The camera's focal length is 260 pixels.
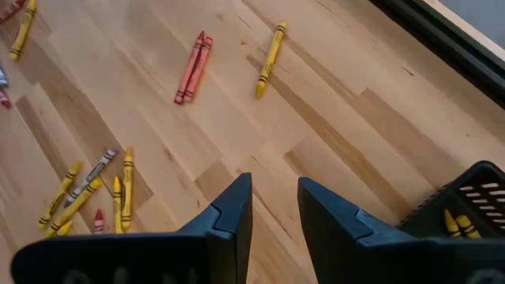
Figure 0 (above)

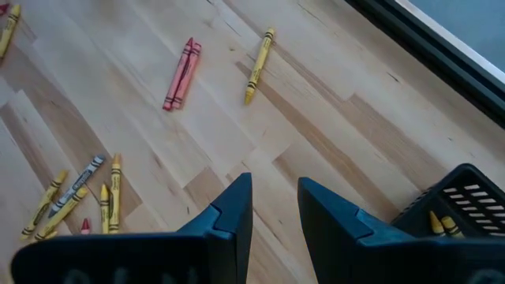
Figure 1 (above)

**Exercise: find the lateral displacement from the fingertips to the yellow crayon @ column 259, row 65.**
left 0.3 inches

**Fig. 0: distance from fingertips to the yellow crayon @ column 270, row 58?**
8.0 inches

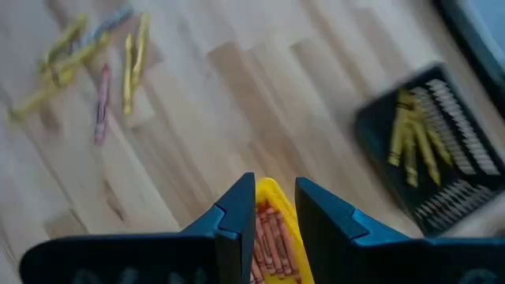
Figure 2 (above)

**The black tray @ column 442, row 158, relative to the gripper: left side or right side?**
right

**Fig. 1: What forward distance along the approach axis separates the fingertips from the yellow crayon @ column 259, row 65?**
7.9 inches

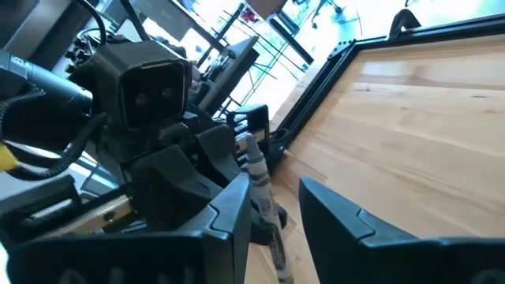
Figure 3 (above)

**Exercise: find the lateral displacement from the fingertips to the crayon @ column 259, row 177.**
left 0.4 inches

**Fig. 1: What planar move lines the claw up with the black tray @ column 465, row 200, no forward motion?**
right 6.6 inches, down 2.7 inches

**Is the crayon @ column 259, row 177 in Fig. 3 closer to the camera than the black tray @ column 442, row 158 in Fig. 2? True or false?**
true

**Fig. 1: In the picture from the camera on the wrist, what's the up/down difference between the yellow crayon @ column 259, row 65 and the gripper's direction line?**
up 1.4 inches

